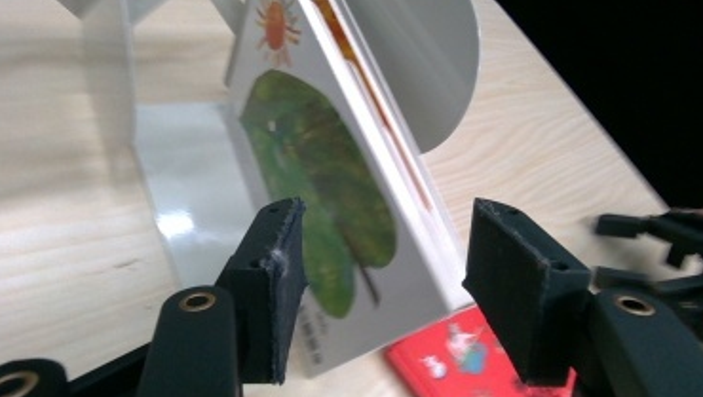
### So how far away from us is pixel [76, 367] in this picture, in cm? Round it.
18 cm

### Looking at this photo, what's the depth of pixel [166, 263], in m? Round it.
0.22 m

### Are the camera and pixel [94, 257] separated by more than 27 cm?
No

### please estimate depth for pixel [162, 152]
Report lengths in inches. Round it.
10 in

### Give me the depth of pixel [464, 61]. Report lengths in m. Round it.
0.15 m

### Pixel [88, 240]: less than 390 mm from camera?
Yes

